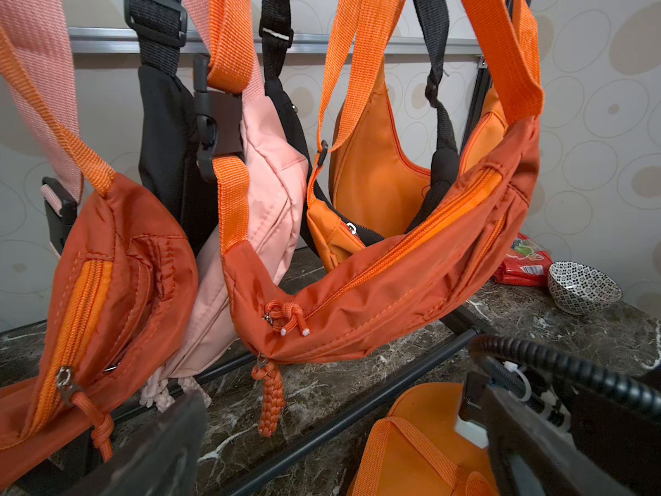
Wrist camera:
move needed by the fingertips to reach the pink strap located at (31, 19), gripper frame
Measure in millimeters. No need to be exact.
left by 170, then up by 124, then forward by 124
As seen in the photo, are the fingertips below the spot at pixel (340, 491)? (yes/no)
no
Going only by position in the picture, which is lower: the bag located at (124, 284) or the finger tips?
the finger tips
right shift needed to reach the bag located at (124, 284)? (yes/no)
no
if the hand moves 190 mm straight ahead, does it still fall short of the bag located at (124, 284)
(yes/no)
no
